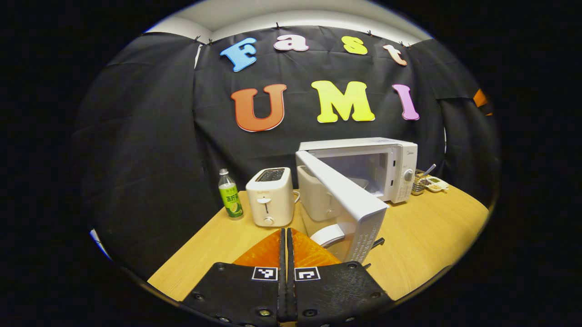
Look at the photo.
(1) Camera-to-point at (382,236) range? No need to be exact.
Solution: 27 centimeters
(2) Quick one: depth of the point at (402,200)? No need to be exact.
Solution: 38 centimeters
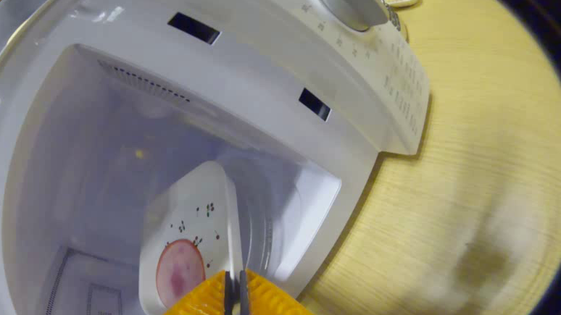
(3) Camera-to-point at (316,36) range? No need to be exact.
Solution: 9 centimeters
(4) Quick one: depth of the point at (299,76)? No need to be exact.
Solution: 12 centimeters
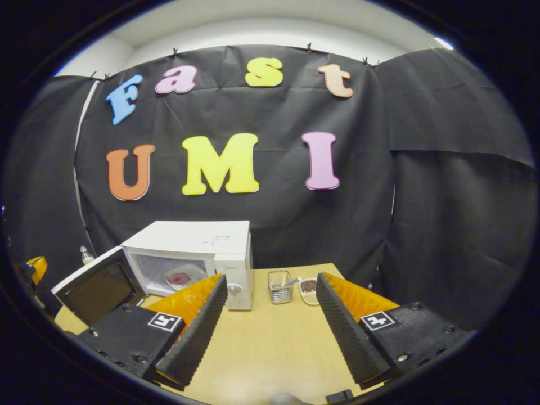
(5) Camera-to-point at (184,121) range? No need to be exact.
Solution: 68 centimeters
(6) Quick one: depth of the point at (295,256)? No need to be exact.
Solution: 86 centimeters
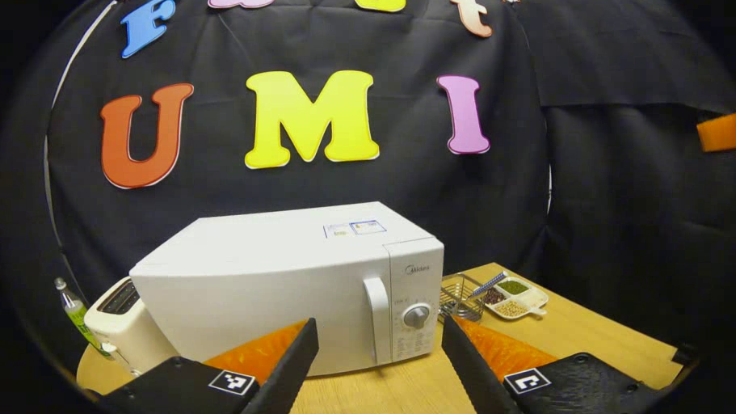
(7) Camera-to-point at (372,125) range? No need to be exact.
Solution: 66 centimeters
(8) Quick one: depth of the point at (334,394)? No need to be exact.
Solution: 27 centimeters
